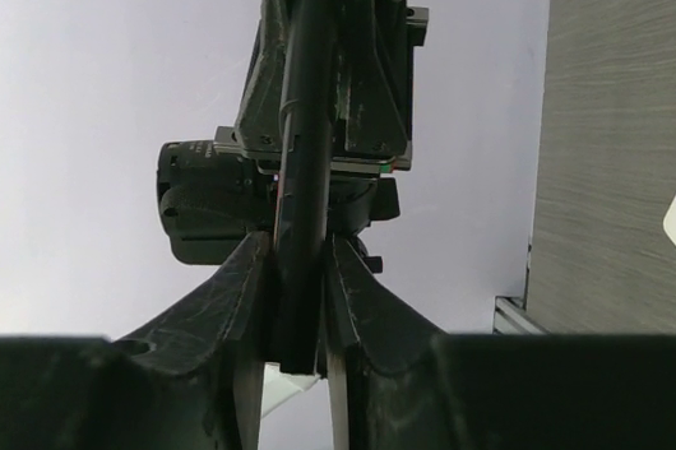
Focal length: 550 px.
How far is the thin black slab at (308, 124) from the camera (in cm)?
13.2
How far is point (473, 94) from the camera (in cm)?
70.2
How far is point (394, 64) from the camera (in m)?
0.228
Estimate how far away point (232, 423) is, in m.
0.077
